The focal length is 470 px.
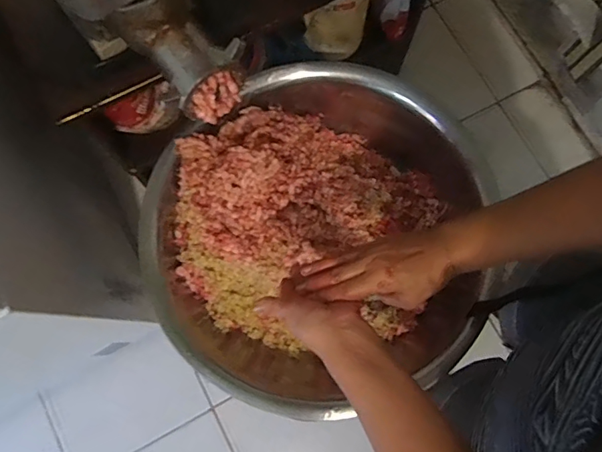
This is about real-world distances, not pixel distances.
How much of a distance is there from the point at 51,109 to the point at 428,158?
89.9 centimetres

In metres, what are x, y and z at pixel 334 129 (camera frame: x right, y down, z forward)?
(0.070, -0.201, 0.986)

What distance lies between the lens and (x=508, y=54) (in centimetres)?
156.2

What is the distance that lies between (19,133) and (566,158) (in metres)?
1.55

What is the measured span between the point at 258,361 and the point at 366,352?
406 mm

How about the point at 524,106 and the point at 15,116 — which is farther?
the point at 524,106

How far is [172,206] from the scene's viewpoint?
0.88 meters

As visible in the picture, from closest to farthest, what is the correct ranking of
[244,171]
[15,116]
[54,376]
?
[244,171] < [15,116] < [54,376]

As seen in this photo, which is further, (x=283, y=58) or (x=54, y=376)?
(x=54, y=376)

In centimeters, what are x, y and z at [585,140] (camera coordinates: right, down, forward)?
(88.4, -26.7, 147.0)

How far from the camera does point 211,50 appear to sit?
21.57 inches

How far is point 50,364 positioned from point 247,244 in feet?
2.58

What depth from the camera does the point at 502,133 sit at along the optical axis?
1.51 meters

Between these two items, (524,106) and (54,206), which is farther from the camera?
(524,106)

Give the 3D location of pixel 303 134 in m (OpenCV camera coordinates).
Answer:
(0.004, -0.171, 0.885)

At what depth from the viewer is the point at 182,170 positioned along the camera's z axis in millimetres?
833

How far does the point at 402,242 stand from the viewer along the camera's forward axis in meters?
0.51

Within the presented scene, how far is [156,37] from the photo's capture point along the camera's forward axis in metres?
0.56

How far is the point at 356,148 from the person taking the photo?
3.087 feet

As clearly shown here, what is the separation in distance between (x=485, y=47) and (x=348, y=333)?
1.41m

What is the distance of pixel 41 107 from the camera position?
3.743 feet

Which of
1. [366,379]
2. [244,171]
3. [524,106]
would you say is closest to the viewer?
[366,379]

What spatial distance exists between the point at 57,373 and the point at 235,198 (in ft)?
2.70
